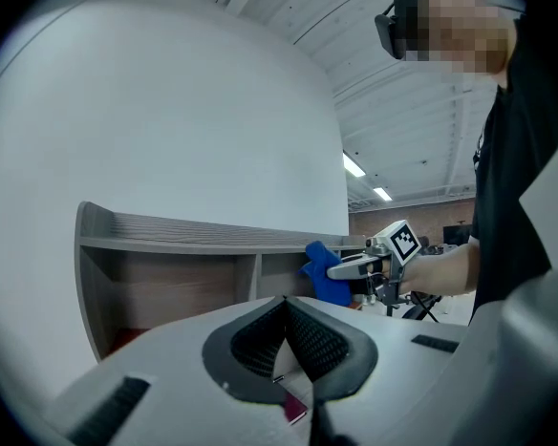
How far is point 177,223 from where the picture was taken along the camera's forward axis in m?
0.292

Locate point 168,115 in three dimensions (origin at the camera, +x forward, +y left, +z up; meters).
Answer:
(0.287, 0.304, 0.298)

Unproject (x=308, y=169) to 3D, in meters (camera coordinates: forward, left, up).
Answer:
(0.611, -0.128, 0.238)

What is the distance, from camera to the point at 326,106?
0.836m

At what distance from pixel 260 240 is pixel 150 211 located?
0.294 metres

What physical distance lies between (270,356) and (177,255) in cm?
31.6

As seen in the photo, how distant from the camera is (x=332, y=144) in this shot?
79.3cm

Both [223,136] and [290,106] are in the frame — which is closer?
[223,136]

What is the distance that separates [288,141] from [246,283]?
543 mm

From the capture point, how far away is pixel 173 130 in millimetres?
299

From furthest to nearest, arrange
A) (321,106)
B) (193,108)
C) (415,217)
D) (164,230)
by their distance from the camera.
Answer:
(415,217) → (321,106) → (193,108) → (164,230)

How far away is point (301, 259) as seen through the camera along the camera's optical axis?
1.770ft

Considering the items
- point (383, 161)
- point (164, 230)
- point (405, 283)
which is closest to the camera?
point (405, 283)

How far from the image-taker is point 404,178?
9.272ft

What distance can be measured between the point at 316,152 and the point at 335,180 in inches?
7.59

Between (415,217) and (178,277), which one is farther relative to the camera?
(415,217)

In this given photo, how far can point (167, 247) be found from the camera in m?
0.185

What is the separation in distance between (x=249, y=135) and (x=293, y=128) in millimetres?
252

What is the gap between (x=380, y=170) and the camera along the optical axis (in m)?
2.735

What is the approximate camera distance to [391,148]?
2.003 m

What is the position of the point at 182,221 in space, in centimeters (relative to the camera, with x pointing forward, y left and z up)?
(30.0, 22.5, 0.5)

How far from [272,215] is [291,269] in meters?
0.209

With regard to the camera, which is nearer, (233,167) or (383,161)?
(233,167)
